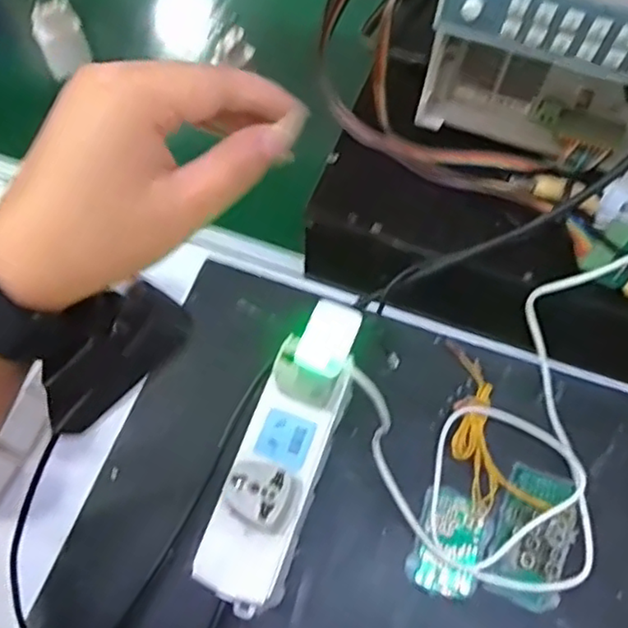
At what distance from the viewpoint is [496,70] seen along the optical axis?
0.411 meters

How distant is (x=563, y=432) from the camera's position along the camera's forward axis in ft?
1.457

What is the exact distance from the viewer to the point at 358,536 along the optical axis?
42.8 cm

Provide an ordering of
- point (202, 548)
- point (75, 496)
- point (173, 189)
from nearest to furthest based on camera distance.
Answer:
1. point (173, 189)
2. point (202, 548)
3. point (75, 496)

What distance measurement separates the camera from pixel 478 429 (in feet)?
1.467

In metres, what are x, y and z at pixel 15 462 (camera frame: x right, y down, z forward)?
(-0.213, 0.106, 0.451)

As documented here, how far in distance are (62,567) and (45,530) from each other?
0.027m

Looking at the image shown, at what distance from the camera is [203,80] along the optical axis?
0.217 meters

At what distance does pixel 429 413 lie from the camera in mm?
462

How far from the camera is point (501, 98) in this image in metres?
0.427

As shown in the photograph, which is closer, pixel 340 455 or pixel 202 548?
pixel 202 548

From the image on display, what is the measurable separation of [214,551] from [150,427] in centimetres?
10.5

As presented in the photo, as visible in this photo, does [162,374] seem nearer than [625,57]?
No

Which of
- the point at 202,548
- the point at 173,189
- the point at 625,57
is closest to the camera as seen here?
the point at 173,189

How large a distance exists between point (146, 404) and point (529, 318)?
0.274m

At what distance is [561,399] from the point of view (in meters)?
0.461

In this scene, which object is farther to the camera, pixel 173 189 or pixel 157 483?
pixel 157 483

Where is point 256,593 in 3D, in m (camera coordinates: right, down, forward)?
(-0.035, 0.169, 0.385)

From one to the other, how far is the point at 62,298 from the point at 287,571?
0.267m

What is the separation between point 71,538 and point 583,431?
1.184 ft

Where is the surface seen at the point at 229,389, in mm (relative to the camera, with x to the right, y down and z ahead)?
(-59, 53, 446)

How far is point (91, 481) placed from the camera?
443mm
